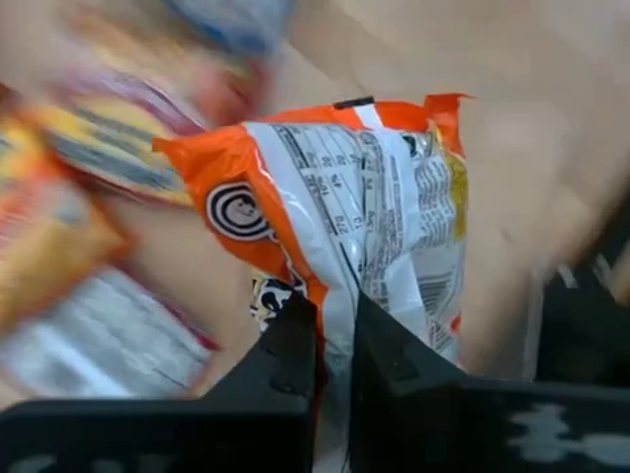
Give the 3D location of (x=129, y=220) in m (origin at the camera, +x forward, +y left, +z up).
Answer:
(0.288, 0.130, 0.012)

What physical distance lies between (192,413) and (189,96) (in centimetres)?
25.8

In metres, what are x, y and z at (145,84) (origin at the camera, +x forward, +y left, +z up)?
(0.254, 0.105, 0.094)

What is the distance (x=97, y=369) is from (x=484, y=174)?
12.00 inches

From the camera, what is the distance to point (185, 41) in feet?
0.852

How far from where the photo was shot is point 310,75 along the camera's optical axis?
1.017 feet

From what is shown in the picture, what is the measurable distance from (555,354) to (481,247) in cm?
8.8

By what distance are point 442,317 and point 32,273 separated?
0.246 m

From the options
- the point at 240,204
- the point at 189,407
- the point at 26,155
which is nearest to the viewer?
the point at 189,407

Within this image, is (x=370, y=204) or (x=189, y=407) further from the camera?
(x=370, y=204)

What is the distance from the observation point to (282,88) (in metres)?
0.302

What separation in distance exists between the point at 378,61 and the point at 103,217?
226 millimetres

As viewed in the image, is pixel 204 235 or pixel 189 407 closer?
pixel 189 407

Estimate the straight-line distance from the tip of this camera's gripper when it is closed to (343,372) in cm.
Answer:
2.6

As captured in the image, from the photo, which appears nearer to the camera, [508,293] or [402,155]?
[402,155]

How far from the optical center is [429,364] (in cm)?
6.8

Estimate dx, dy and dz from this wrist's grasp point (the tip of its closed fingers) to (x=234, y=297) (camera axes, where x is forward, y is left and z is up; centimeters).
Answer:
(19.1, 5.9, -2.5)

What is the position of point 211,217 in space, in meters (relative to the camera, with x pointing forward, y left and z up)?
(0.098, 0.024, 0.004)

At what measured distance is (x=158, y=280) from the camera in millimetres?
292

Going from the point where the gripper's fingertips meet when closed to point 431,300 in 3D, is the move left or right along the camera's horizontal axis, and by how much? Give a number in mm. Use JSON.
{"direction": "right", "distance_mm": 33}

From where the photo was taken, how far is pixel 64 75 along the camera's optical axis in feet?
0.820

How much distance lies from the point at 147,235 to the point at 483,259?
9.83 inches

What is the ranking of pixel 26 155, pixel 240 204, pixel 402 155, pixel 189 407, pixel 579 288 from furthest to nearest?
pixel 579 288 > pixel 26 155 > pixel 402 155 > pixel 240 204 > pixel 189 407

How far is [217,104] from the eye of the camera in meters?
0.266

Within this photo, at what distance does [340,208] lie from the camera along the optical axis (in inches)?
3.82

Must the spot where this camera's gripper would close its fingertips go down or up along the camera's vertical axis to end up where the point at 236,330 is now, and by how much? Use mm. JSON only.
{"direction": "down", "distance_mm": 48}

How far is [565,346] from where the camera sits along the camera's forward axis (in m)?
0.302
